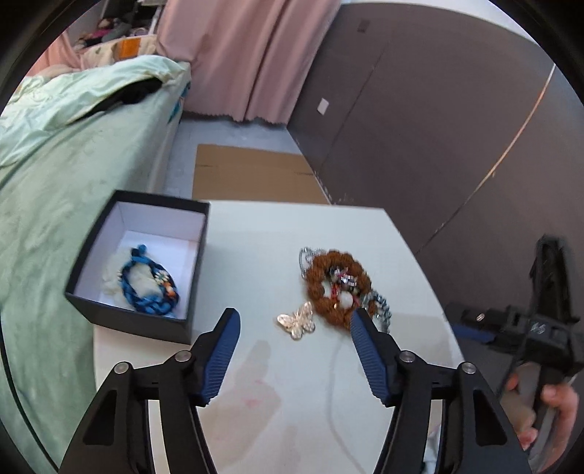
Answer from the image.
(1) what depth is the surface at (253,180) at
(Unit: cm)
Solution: 104.9cm
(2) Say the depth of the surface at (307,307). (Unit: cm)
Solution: 22.6cm
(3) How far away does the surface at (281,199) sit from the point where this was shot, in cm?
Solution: 102.6cm
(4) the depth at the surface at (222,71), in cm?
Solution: 100.9cm
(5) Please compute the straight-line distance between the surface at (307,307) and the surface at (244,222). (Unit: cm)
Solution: 12.7cm
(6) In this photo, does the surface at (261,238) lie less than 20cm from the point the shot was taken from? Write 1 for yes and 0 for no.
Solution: 0
